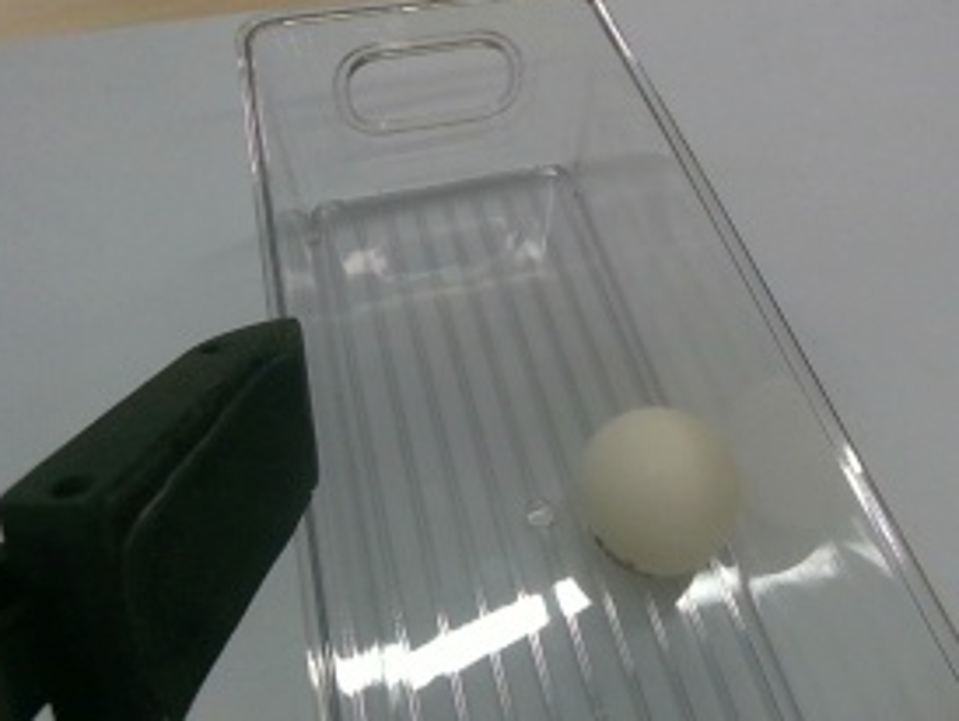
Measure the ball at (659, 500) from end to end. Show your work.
Actual size: about 3.9 cm
Edge pixels: (659, 407), (659, 575)
Apparent size = 575 - 407 = 168 px
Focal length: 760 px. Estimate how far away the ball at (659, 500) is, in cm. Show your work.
Distance from the camera = focal length * actual size / apparent size = 760 * 3.9 / 168 = 17.6 cm
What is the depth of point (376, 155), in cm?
27.5
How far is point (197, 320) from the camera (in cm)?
23.3
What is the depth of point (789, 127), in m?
0.302
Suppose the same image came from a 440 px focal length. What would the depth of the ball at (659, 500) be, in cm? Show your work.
Distance from the camera = focal length * actual size / apparent size = 440 * 3.9 / 168 = 10.2 cm
